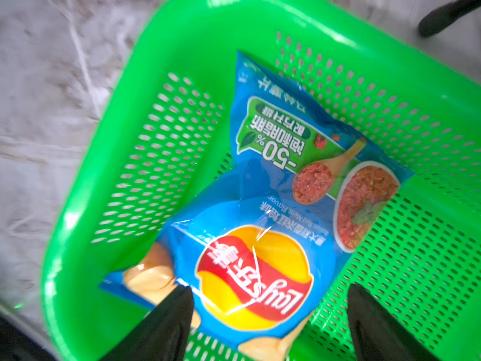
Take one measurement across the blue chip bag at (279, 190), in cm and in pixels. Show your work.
Physical size ≈ 17.4 cm
Endpoints: (198, 327), (326, 112)
Apparent size = √((326 − 198)² + (327 − 112)²) = 250 px
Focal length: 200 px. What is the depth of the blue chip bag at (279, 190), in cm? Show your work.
Distance = focal length × physical size ÷ apparent size = 200 × 17.4 ÷ 250 = 13.9 cm
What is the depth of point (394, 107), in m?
0.128
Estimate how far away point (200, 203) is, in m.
0.138
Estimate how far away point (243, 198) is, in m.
0.124
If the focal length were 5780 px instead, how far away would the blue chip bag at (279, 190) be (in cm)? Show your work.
Distance = focal length × physical size ÷ apparent size = 5780 × 17.4 ÷ 250 = 402.3 cm
